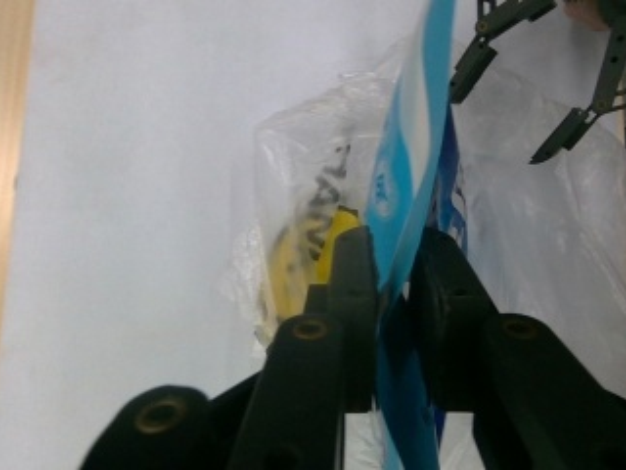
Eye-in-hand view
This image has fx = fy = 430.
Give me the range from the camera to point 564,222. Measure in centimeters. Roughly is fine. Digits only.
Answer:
30
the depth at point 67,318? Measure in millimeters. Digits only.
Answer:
373
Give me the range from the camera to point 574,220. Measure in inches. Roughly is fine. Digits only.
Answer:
12
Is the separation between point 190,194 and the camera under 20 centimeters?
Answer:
no
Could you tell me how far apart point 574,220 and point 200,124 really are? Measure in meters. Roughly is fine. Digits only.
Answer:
0.31
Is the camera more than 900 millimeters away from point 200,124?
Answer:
no
